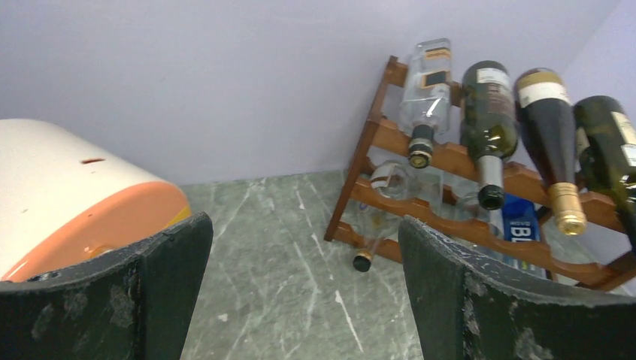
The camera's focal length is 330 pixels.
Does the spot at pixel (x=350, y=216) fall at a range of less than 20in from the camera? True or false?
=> False
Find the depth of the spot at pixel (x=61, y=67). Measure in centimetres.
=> The camera is 42.5cm from the spot at pixel (x=61, y=67).
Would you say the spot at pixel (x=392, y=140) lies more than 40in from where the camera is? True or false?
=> False
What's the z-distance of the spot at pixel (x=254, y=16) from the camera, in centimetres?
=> Roughly 46.5cm.
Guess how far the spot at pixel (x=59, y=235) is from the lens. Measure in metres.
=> I'd estimate 0.236m.
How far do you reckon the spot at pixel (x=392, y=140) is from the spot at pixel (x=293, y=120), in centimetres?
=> Straight line: 24.1cm.
